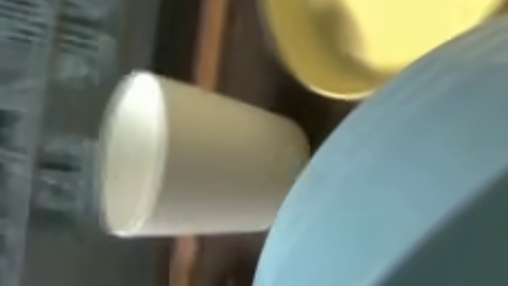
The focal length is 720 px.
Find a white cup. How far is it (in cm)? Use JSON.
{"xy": [203, 157], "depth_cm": 31.7}
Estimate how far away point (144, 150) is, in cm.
36.4
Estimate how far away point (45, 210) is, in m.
0.459
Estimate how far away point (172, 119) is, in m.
0.307
